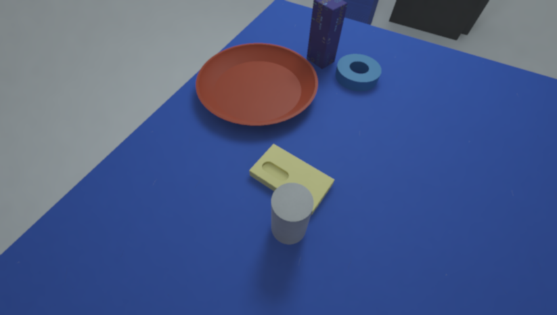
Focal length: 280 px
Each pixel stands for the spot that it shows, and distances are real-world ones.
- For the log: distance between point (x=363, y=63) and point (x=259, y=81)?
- 6.9 inches.
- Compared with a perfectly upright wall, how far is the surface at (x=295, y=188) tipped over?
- 90°.
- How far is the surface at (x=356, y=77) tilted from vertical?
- 88°.
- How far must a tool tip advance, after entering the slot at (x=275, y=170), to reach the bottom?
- 0.2 inches.
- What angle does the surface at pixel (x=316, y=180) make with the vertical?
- 90°.
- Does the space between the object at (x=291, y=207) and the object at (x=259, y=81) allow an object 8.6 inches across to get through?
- No.
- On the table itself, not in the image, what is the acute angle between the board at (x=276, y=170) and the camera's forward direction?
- 56°.
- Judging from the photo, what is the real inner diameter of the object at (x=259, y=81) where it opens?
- 7.0 inches.
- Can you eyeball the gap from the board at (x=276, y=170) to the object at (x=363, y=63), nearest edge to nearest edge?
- 6.7 inches.
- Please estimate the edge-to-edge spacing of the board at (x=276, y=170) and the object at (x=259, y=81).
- 1.1 inches.
